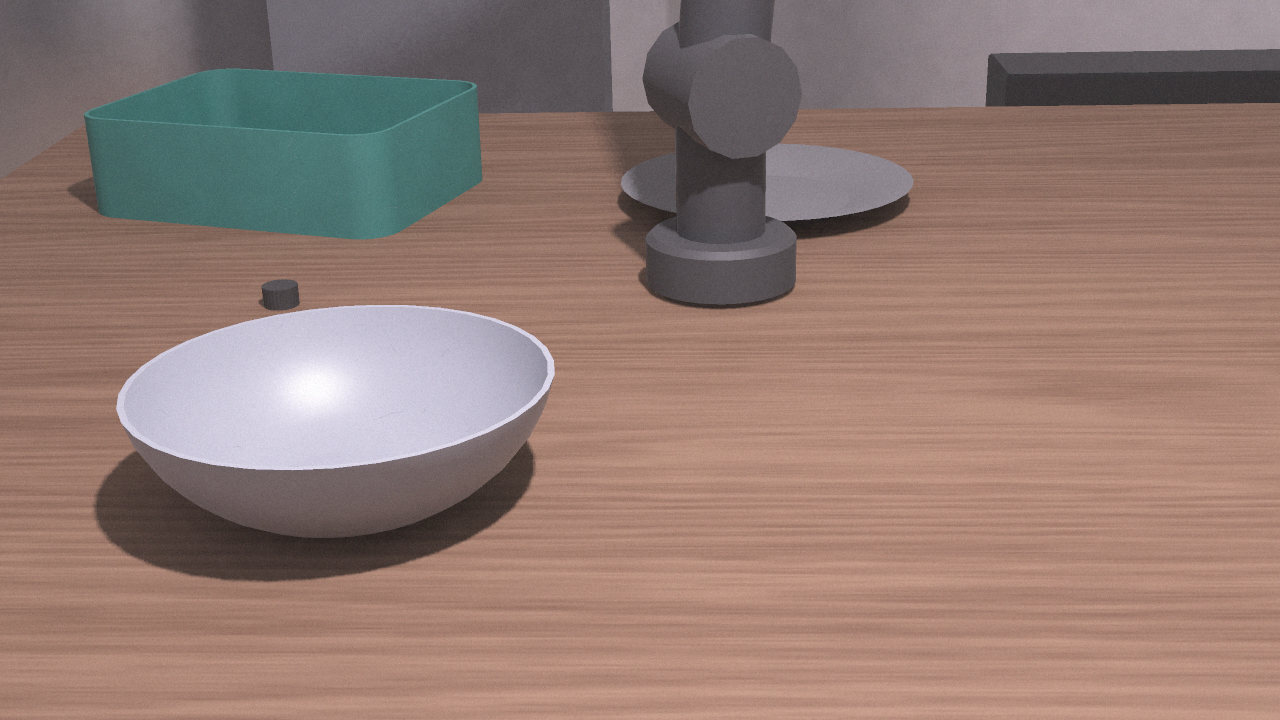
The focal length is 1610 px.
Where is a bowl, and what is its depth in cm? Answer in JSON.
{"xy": [338, 415], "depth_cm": 78.7}
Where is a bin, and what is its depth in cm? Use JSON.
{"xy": [284, 162], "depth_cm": 109.7}
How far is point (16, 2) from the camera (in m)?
3.784
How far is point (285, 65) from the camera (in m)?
2.389
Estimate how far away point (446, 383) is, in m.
0.788
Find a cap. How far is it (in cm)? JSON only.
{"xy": [280, 294], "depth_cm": 96.5}
